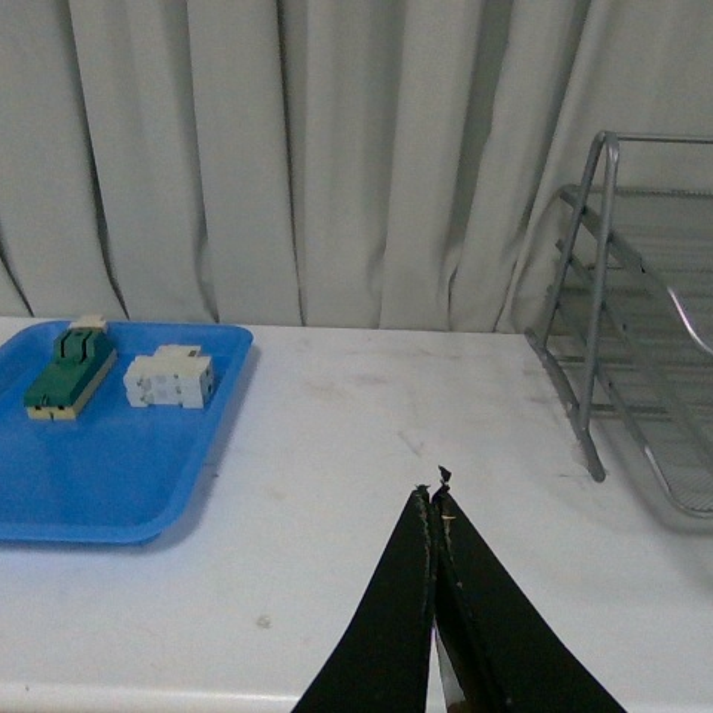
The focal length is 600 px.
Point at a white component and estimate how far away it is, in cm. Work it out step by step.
Pixel: (171, 379)
Edge pixels: (125, 374), (214, 377)
Size in the image = √((214 - 125)² + (377 - 374)²) = 89 px
True size ≈ 8.4 cm
Distance = focal length · true size / size in the image = 600 · 8.4 / 89 = 56.6 cm
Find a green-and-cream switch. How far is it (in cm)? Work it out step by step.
Pixel: (73, 373)
Edge pixels: (50, 358), (96, 389)
Size in the image = √((96 - 50)² + (389 - 358)²) = 55 px
True size ≈ 5.7 cm
Distance = focal length · true size / size in the image = 600 · 5.7 / 55 = 62.2 cm
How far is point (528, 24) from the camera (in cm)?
55.0
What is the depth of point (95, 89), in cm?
59.1
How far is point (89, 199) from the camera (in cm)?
66.0
